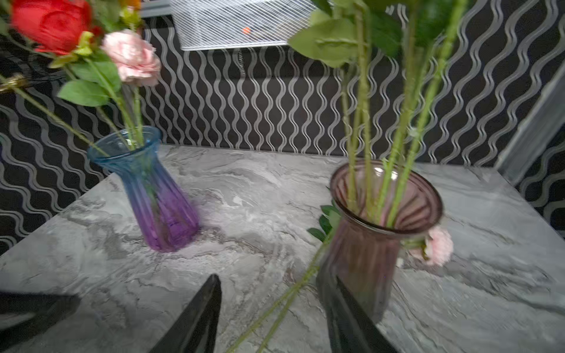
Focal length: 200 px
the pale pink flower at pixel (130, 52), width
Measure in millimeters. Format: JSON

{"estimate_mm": 57}

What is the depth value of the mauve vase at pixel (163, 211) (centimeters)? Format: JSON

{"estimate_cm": 36.0}

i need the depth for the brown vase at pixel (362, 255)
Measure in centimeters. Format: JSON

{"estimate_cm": 20.5}

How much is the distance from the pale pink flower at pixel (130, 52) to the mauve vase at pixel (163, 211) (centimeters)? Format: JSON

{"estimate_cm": 23.9}

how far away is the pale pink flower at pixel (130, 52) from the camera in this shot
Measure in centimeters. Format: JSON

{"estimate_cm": 26.7}

